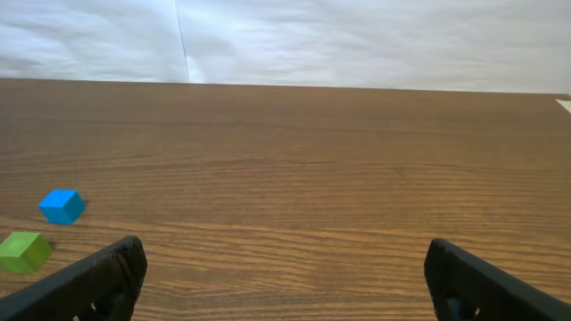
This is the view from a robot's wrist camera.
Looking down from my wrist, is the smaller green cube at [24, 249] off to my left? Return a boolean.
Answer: True
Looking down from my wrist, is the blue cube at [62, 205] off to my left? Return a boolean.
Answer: True
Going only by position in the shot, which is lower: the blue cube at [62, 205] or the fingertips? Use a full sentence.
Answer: The fingertips are lower in the shot.
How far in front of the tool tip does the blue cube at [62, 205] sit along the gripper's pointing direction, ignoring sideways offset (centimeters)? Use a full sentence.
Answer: Counting only the direction the gripper points, the blue cube at [62, 205] is ahead of the jaw tips by 16.7 centimeters.
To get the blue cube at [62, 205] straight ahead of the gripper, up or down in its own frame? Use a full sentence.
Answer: In gripper coordinates, pointing straight at the blue cube at [62, 205] requires the gripper to move down.
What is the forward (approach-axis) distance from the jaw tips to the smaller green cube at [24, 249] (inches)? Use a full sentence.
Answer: Moving straight along its axis, the tool tip reaches the level of the smaller green cube at [24, 249] after 4.5 inches.
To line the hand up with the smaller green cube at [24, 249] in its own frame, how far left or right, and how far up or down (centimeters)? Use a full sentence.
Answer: The alignment correction needed for the smaller green cube at [24, 249] in the gripper frame is 23.3 centimeters left and 11.6 centimeters down.
